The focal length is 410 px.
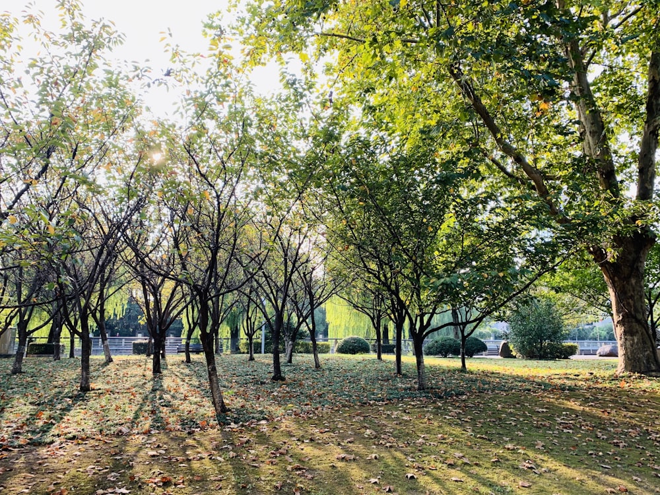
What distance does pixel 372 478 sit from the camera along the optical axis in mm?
4480

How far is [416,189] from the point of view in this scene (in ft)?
27.1

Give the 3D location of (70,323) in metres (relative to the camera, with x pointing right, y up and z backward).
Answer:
(-6.98, -2.03, -11.09)

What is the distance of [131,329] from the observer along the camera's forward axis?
42188 mm

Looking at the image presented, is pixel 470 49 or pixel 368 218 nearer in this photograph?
pixel 470 49

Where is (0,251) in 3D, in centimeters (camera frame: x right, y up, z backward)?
(-387, -5, -484)

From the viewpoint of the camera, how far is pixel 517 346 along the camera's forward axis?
859 inches

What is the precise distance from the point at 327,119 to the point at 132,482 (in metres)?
6.87

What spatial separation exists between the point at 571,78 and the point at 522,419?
19.5 ft

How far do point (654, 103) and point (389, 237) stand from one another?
7227mm

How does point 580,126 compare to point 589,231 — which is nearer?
point 589,231

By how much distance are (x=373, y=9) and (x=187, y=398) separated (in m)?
7.85

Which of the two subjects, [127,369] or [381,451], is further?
[127,369]

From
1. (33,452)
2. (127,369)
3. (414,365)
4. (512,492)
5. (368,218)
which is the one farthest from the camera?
(414,365)

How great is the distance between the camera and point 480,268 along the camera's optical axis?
6.56 m

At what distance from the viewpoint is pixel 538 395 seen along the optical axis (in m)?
9.21

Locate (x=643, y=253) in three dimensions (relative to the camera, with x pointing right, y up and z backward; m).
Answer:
(7.95, -0.16, -10.44)

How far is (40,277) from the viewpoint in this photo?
437 inches

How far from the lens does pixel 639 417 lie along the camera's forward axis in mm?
7289

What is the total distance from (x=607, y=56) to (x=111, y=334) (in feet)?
146

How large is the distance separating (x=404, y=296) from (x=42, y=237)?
997cm

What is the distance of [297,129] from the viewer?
877 cm

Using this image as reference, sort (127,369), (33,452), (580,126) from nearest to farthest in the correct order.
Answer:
1. (33,452)
2. (580,126)
3. (127,369)
